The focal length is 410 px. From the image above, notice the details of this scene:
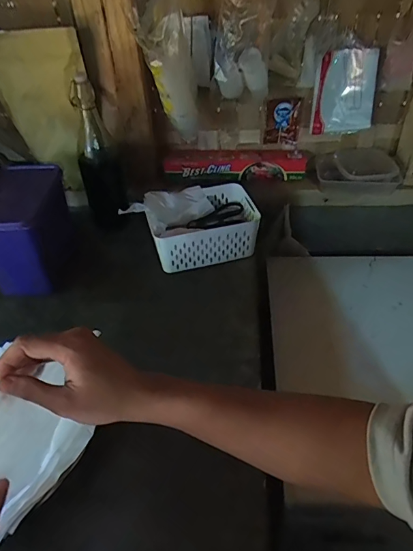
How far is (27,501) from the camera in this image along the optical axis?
1.477 ft

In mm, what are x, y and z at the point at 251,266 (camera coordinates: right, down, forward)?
(89, -17, 813)

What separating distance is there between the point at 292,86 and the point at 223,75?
191 mm

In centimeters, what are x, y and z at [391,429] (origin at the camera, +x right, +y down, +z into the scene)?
(15.5, 12.9, 34.2)

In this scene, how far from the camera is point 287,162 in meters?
0.89

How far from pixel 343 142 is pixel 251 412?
711mm

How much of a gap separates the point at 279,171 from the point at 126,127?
347 millimetres

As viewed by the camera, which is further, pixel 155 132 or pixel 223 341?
pixel 155 132

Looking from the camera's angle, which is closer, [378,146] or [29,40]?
[29,40]

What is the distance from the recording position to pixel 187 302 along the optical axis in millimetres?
693

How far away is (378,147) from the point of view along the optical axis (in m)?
0.91

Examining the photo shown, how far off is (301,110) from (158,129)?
1.018 ft

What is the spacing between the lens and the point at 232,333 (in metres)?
0.68

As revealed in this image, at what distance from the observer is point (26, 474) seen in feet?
1.50

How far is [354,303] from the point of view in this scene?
857 millimetres

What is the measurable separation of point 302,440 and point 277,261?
585 millimetres

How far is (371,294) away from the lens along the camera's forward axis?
0.85m

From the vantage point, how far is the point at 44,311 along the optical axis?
0.72 metres

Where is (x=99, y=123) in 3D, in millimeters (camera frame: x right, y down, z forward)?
(-208, -295, 791)

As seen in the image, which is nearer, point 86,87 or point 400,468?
point 400,468

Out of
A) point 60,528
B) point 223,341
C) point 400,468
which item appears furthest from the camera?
point 223,341

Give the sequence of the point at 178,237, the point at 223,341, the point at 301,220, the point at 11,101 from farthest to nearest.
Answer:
1. the point at 301,220
2. the point at 11,101
3. the point at 178,237
4. the point at 223,341

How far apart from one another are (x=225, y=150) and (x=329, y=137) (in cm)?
22.8
